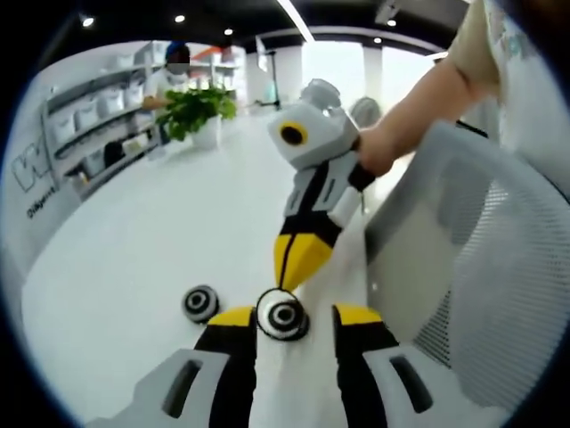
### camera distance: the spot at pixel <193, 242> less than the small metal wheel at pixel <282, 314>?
No

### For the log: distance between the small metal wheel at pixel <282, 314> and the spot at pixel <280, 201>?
21.6 cm

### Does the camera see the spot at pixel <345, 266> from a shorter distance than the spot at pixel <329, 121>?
No

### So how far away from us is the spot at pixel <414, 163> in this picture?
19.4 cm

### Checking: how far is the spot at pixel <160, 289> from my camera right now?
19.8 cm

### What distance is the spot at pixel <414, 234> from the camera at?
21.0 cm

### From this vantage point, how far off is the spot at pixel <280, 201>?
33.8 cm

